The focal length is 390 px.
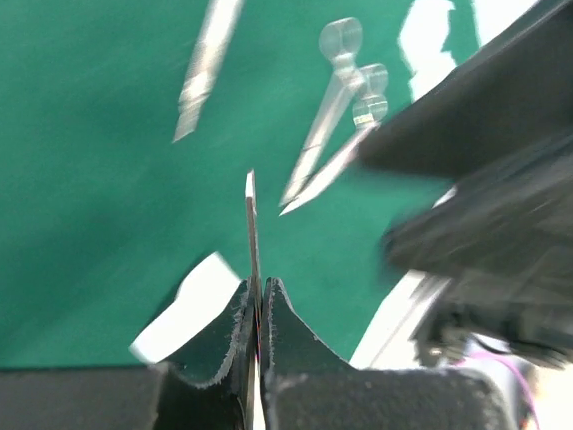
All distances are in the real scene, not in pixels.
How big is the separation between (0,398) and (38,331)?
0.526 feet

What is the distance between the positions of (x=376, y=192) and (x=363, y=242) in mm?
45

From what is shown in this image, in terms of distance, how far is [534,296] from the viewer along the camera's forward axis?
0.088 m

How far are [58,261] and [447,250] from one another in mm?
158

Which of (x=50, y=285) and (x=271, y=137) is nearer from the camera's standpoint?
(x=50, y=285)

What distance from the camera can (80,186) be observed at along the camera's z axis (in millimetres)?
170

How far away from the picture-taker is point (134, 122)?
0.603ft

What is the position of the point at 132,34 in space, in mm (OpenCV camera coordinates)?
(-71, -83, 178)

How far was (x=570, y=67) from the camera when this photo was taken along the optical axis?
0.114 metres

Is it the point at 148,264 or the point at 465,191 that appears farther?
the point at 148,264

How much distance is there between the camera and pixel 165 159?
19.7 centimetres

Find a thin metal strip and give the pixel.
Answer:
(251, 220)

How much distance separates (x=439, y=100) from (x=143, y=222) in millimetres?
144

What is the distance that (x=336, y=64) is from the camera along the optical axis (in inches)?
11.05

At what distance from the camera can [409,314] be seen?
1.350ft

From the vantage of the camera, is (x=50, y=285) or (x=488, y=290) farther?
(x=50, y=285)

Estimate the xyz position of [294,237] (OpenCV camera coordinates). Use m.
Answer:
(0.005, 0.015, 0.269)

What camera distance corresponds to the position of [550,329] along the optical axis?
0.389 meters
